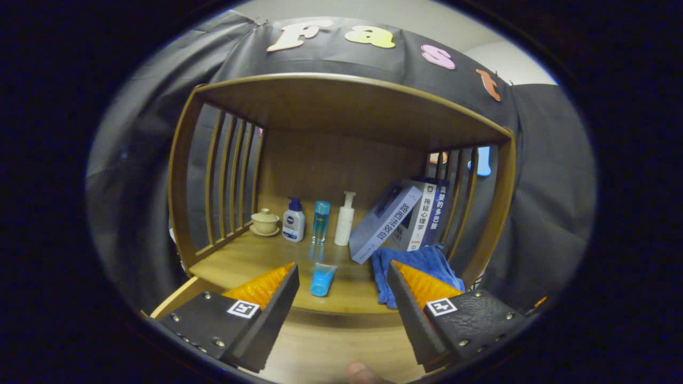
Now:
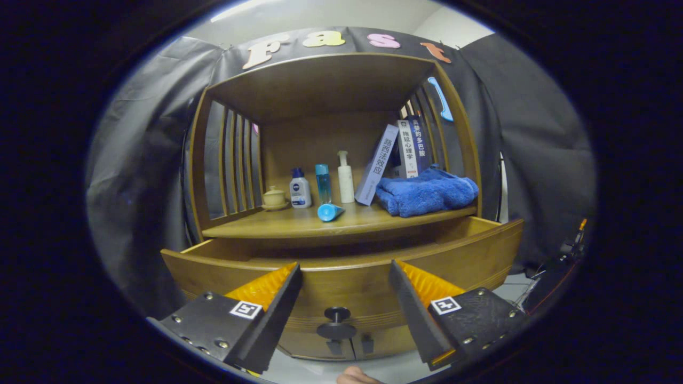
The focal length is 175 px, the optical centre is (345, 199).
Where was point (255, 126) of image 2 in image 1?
[258, 129]
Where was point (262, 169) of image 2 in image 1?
[257, 181]
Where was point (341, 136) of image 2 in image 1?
[355, 168]
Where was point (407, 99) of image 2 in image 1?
[445, 150]
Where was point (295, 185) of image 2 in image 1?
[290, 218]
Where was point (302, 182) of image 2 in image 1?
[298, 217]
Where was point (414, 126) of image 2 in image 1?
[439, 194]
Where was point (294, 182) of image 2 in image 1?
[289, 214]
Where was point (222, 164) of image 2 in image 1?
[208, 192]
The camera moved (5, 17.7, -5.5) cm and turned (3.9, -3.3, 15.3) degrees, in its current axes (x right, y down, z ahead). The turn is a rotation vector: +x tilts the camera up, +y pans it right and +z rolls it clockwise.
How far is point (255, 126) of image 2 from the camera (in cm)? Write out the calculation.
Match in image 1: (258, 129)
Lens distortion: too large to triangulate
Estimated depth ≈ 55.3 cm
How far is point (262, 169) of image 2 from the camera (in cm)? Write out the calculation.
Match in image 1: (257, 181)
Lens distortion: too large to triangulate
Estimated depth ≈ 59.2 cm
